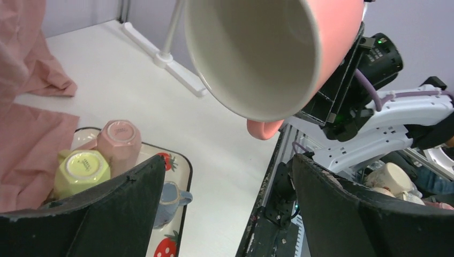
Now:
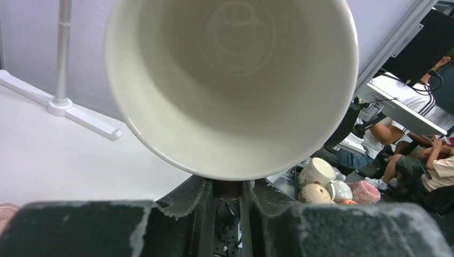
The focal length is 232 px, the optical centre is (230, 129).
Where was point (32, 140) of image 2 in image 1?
[141, 82]
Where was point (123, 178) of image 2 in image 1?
[202, 131]
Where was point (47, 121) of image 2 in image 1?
[152, 70]
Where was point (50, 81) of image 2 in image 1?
[161, 37]
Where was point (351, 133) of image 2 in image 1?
[441, 149]
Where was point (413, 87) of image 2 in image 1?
out of view
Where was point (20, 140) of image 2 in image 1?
[132, 79]
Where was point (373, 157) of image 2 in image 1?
out of view
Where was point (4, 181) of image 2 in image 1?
[120, 108]
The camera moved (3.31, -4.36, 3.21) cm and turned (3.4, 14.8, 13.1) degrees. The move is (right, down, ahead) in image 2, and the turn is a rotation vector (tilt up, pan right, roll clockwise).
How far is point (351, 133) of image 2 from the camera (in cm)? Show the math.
Same point in image 1: (441, 149)
Lens distortion: small
Without the rotation = (441, 149) rotated by (-3.4, -14.8, -13.1) degrees = (352, 124)
Disparity in y = 124 - 133 = -9 px, too small to triangulate
Depth by eye ≈ 135.4 cm
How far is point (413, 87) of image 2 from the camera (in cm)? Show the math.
Same point in image 1: out of view, so can't triangulate
Depth by eye ≈ 84.3 cm
